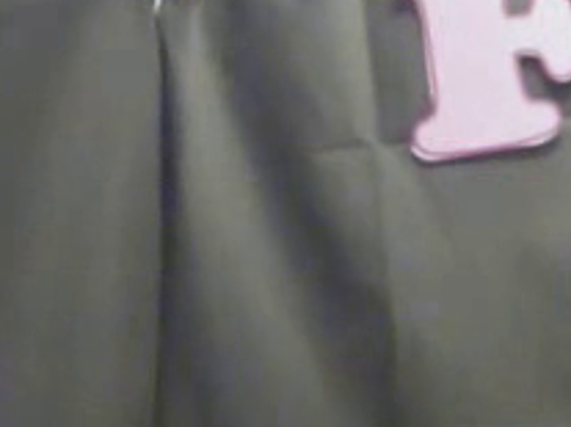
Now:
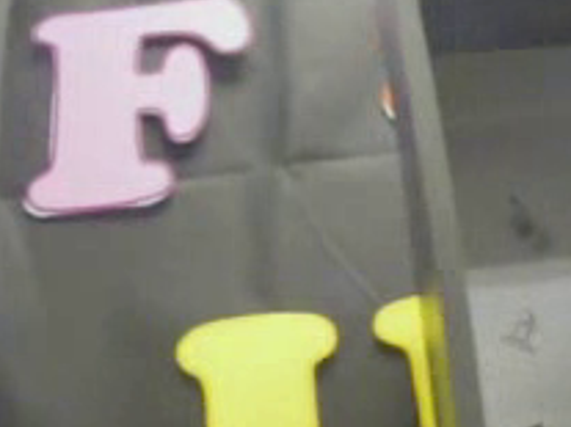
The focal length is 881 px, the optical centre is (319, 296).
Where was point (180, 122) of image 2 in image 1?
[559, 62]
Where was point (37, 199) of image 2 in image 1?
[425, 144]
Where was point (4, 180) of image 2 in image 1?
[387, 127]
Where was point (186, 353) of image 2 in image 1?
out of view
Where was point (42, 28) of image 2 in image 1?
out of view
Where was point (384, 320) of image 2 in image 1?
out of view
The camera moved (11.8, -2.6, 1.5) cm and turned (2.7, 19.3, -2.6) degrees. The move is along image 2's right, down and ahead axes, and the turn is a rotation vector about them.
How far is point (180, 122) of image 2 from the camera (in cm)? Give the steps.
In image 1: (559, 62)
Lens distortion: too large to triangulate
Depth: about 102.4 cm
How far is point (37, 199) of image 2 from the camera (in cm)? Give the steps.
In image 1: (425, 144)
Lens distortion: too large to triangulate
Depth: about 98.7 cm
